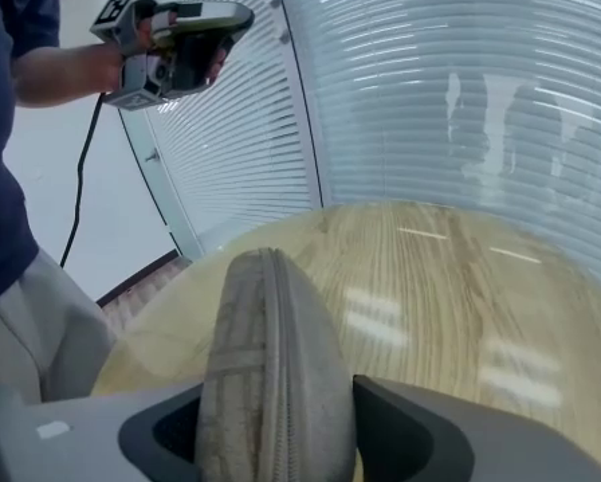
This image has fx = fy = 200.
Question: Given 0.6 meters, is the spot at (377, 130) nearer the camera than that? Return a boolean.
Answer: True

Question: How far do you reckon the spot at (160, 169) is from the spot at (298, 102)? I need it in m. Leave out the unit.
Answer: 1.28

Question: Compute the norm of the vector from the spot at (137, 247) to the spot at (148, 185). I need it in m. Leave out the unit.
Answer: 0.69

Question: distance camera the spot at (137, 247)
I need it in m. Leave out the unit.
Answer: 1.86

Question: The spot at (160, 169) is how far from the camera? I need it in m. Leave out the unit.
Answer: 1.26

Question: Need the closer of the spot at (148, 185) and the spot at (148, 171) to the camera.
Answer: spot at (148, 171)

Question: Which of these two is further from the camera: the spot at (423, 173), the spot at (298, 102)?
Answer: spot at (298, 102)

